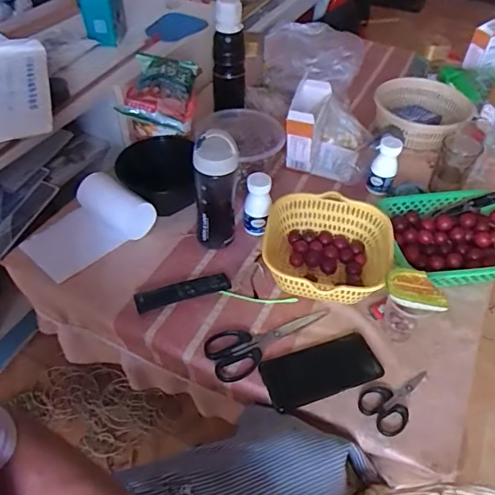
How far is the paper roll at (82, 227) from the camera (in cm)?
77.9
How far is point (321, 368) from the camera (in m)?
0.638
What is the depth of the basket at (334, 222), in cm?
74.8
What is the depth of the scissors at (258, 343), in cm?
67.0
